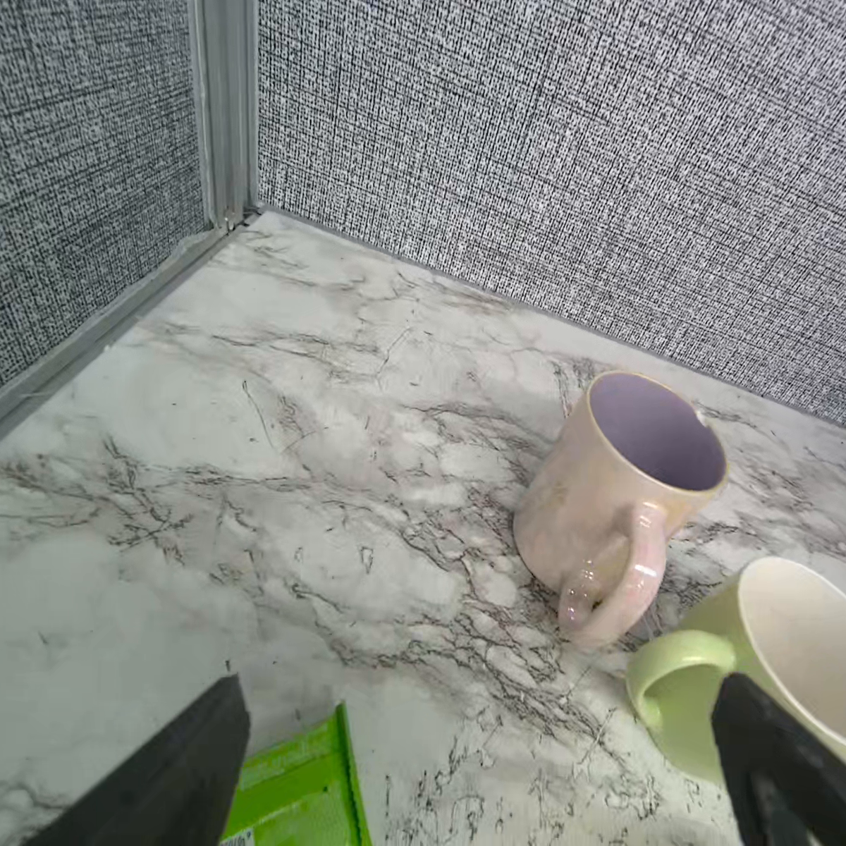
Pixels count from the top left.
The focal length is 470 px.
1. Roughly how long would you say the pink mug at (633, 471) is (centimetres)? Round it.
13 cm
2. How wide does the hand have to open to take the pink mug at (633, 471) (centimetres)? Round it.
8 cm
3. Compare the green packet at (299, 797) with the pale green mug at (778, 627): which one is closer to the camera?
the green packet
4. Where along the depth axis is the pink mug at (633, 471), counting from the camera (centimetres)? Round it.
23 cm
